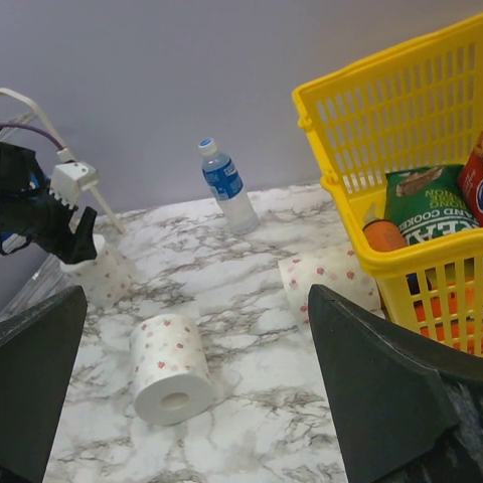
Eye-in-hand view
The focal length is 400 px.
Question: A caption banner slides in from one edge of the photo. From which edge, bottom or top, must it come to cover the white red-dotted paper towel roll at x=172, y=386 before the green packet at x=427, y=208?
Answer: bottom

Question: Would a right-to-left scan of this photo reach the white red-dotted paper towel roll at x=172, y=386 before the green packet at x=427, y=208?
Answer: no

Question: To guide a person at the camera from the green packet at x=427, y=208 to the white red-dotted paper towel roll at x=172, y=386, do I say go right or left?
Answer: left

